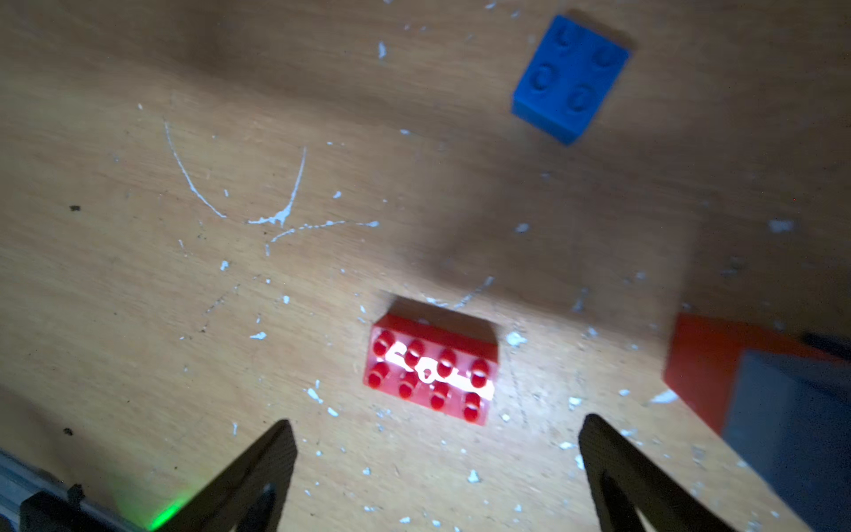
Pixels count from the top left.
Relative to my gripper, is the dark blue square brick near (577,63) on the left or the right?
[1] right [2] left
1
if the hand moves 4 cm straight ahead, does it still fall short of the dark blue square brick near (577,63)
[1] No [2] Yes
2
Please tell me if, in the camera image, the end effector must shift up or down to be aimed at the dark blue square brick near (577,63).
[1] up [2] down
1
